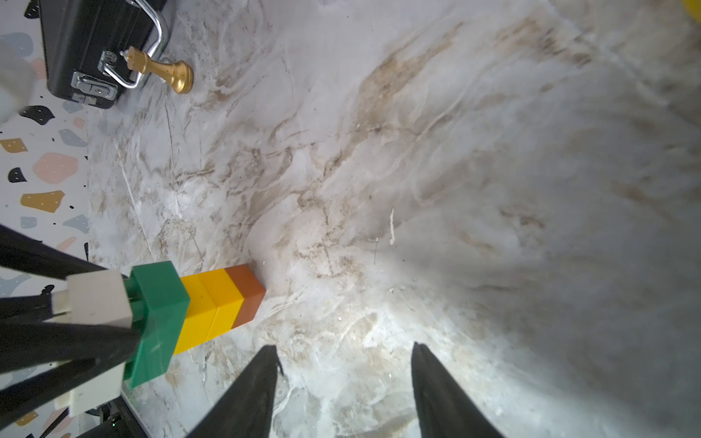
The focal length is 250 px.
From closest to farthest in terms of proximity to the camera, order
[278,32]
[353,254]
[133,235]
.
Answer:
[353,254] → [278,32] → [133,235]

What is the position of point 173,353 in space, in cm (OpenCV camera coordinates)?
(-10.5, 7.7, 14.9)

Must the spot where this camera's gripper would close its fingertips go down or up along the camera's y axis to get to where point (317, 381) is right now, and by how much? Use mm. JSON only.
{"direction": "down", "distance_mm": 53}

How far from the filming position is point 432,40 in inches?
4.72

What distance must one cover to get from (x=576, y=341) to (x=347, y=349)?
0.360 feet

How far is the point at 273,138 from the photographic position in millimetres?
183

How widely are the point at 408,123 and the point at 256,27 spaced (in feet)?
0.49

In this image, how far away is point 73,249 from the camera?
51.2 cm

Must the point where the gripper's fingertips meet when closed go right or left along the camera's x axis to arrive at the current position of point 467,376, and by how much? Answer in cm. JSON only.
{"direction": "right", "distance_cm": 5.7}

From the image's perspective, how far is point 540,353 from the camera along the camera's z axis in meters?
0.10

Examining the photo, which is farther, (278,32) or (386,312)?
(278,32)

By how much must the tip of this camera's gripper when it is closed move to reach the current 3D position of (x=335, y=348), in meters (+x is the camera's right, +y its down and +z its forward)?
(-0.007, 0.028, 0.061)

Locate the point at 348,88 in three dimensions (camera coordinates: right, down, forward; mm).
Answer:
(2, -72, 147)

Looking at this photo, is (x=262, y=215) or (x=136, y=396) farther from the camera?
(x=136, y=396)

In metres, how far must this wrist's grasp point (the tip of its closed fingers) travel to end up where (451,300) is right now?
0.06

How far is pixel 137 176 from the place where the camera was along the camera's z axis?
32.9 cm

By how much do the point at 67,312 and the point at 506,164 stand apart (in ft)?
0.67

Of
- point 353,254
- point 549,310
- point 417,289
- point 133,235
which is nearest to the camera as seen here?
point 549,310

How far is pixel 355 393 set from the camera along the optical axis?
149 millimetres

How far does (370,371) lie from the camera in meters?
0.14

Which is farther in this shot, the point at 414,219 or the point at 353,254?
the point at 353,254

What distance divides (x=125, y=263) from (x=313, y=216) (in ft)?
1.22

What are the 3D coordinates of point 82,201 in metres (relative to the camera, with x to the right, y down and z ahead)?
(-0.551, -0.032, 0.513)

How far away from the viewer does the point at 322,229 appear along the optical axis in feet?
0.53

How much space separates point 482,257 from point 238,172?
18.7 centimetres

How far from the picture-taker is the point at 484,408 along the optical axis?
0.366 ft

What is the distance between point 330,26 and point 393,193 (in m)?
0.11
